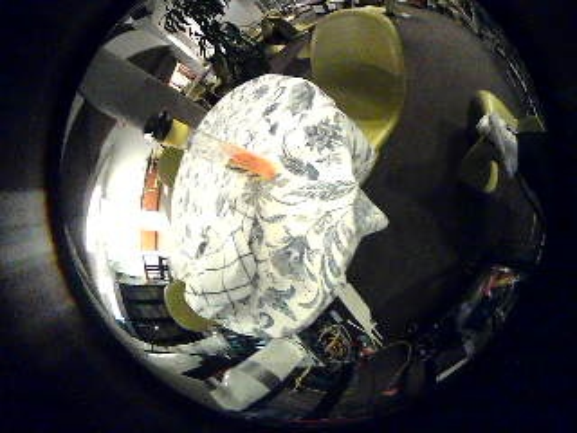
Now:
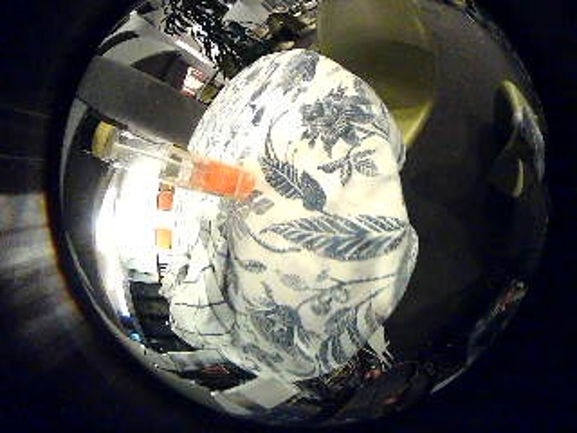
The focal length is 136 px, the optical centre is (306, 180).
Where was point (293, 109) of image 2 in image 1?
[299, 128]
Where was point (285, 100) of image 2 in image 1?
[293, 120]
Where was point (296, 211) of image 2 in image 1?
[304, 182]
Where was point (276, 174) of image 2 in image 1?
[291, 164]
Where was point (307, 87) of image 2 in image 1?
[307, 114]
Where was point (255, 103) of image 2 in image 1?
[269, 118]
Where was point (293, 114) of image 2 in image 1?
[299, 131]
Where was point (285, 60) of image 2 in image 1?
[290, 86]
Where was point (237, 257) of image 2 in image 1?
[262, 216]
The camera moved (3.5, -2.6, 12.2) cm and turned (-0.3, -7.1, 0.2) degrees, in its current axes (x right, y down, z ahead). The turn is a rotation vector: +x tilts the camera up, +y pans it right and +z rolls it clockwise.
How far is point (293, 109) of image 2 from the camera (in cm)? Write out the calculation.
Same point in image 1: (299, 128)
Lens distortion: too large to triangulate
Depth by eye ≈ 15.3 cm
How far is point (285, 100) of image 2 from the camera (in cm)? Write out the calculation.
Same point in image 1: (293, 120)
Lens distortion: too large to triangulate
Depth by eye ≈ 16.6 cm
